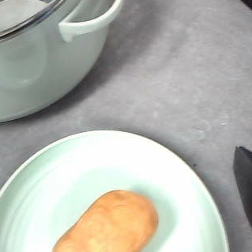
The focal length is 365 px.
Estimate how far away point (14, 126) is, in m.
0.39
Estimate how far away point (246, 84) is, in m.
0.39
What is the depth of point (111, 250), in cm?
26.4
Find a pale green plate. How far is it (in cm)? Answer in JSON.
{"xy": [44, 187], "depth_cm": 33.8}
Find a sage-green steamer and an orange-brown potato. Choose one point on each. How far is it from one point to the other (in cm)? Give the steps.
Sage-green steamer: at (28, 70), depth ~ 31.4 cm
Orange-brown potato: at (104, 232), depth ~ 27.0 cm
Gap in the image plane ~ 13.6 cm
Depth gap = 31.4 - 27.0 = 4.4 cm
Total distance = sqrt(gap in the image plane**2 + depth gap**2) = sqrt(13.6**2 + 4.4**2) = 14.3 cm
